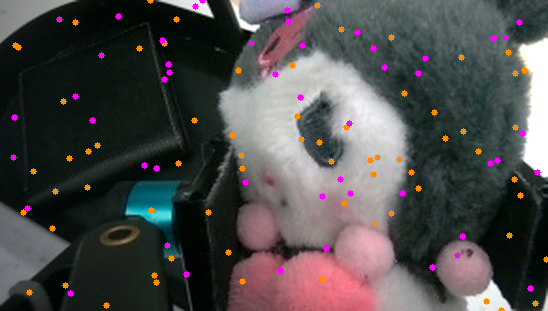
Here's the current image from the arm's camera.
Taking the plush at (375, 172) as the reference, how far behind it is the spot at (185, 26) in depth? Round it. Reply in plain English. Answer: Roughly 8 inches farther from the camera.
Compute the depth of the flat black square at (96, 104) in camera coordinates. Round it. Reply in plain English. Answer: The depth is 10 inches.
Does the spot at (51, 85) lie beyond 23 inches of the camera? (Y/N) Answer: N.
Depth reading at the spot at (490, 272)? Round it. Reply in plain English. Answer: 3 inches, roughly.
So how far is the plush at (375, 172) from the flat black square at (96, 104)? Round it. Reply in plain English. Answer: Best guess: 9 inches.
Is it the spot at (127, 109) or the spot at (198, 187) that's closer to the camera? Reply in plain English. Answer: That would be the spot at (198, 187).
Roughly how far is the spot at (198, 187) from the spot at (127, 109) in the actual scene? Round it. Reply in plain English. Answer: 7 inches or so.
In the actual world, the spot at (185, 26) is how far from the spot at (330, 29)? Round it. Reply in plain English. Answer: Roughly 9 inches.
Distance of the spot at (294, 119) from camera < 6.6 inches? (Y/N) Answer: Y.
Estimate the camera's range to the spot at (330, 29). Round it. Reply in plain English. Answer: It's about 3 inches away.
